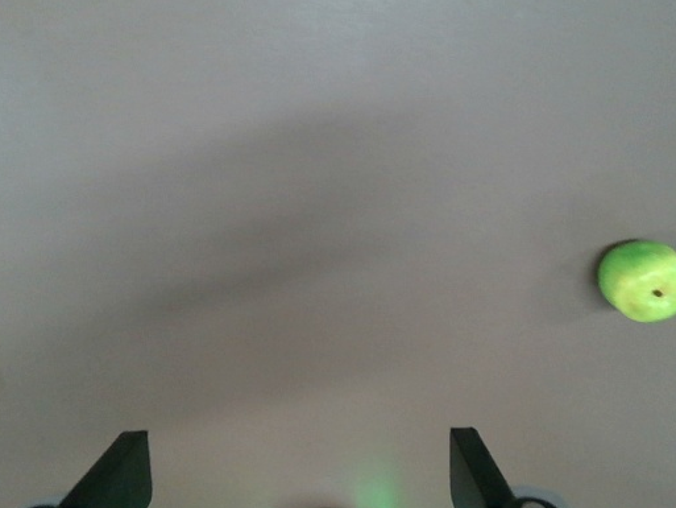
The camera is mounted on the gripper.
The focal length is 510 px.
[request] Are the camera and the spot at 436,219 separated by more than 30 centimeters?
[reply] yes
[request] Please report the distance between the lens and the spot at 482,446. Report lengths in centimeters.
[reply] The depth is 13.4 centimeters.
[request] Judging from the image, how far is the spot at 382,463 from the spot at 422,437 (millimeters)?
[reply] Roughly 65 millimeters in a straight line.
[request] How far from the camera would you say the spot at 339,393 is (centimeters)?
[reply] The camera is 61.9 centimeters from the spot at 339,393.
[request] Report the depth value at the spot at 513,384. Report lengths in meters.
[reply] Roughly 0.617 meters from the viewpoint.
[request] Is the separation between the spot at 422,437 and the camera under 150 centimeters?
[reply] yes
